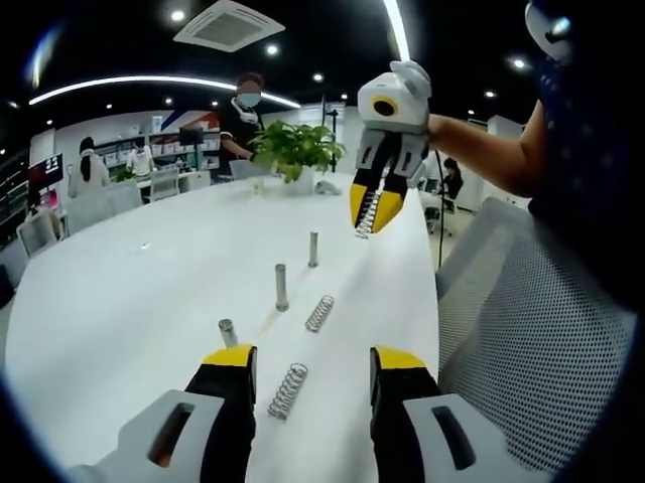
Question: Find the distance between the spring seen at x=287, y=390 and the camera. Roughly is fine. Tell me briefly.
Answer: Estimated at 6 inches.

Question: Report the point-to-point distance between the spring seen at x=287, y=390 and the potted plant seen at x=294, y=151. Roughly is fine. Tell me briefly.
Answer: Looks like 30 inches.

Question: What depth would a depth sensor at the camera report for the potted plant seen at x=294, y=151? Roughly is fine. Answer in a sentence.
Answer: It's roughly 29 inches from the lens.

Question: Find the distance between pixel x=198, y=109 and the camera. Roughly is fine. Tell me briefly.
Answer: Maybe 135 inches.

